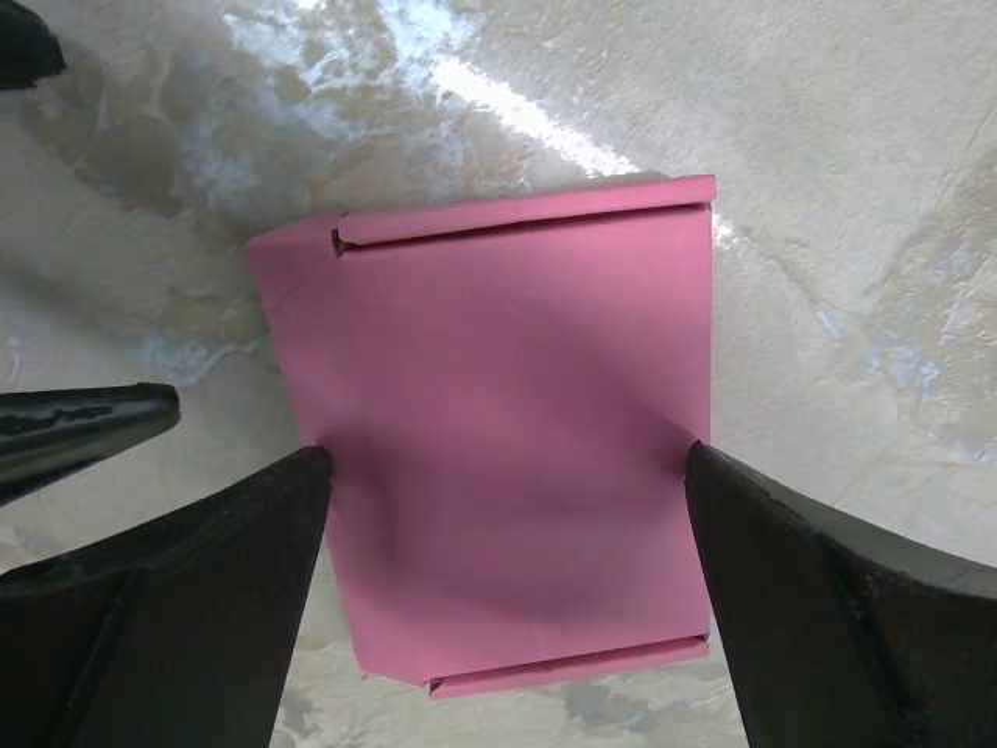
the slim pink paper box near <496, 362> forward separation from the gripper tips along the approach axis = 12 millimeters
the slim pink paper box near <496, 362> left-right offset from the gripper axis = left by 2 millimeters
